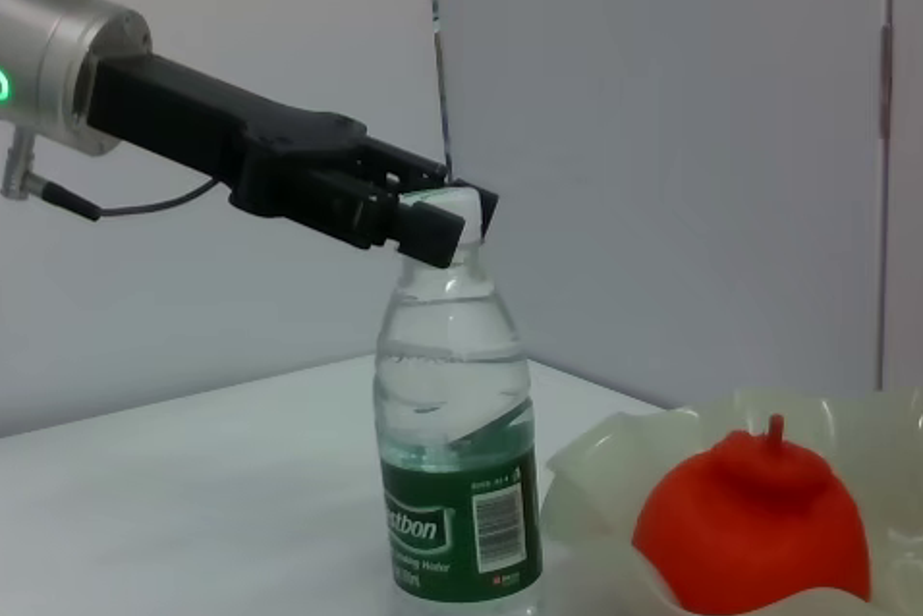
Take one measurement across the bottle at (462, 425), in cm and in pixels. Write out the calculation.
Real size ~ 5.7 cm
Endpoints: (377, 432), (531, 420)
Apparent size = sqrt((531 - 377)**2 + (432 - 420)**2) = 154 px
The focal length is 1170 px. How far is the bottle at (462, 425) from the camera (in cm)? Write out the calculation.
Depth = focal length * real size / apparent size = 1170 * 5.7 / 154 = 43.3 cm
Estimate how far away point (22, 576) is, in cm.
57.1
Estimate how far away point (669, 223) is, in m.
0.654
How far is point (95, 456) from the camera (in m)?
0.731
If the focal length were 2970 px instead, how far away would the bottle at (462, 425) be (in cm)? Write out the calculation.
Depth = focal length * real size / apparent size = 2970 * 5.7 / 154 = 109.9 cm
